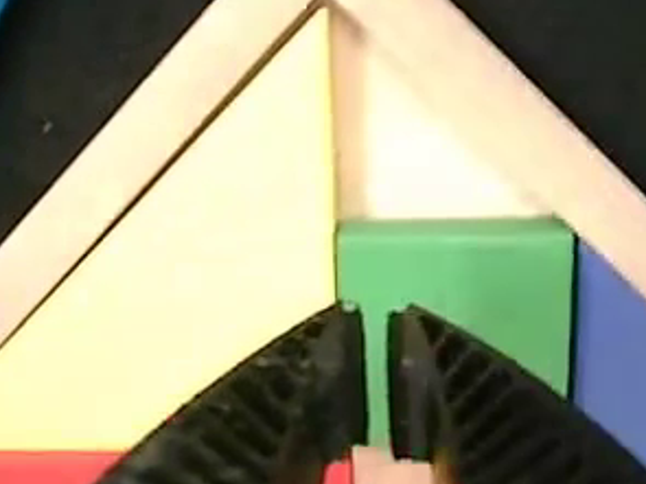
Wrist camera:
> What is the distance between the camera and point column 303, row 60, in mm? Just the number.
152
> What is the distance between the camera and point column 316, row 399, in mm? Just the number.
116
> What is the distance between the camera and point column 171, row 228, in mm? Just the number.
164
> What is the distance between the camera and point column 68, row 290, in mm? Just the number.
169
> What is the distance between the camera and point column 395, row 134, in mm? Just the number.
157
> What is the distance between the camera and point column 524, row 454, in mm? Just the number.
103
